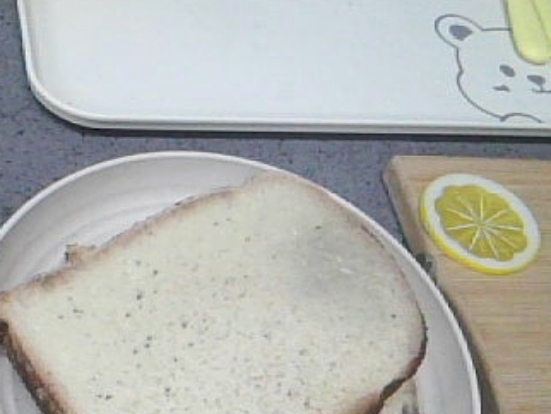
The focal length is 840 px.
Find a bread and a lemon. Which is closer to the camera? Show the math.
Bread: at (206, 354), depth ≈ 28.6 cm
Lemon: at (479, 223), depth ≈ 39.8 cm
Comparison: 28.6 < 39.8
Closer: bread
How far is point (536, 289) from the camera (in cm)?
38.6
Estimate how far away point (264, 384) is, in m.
0.28
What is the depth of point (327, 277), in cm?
30.8
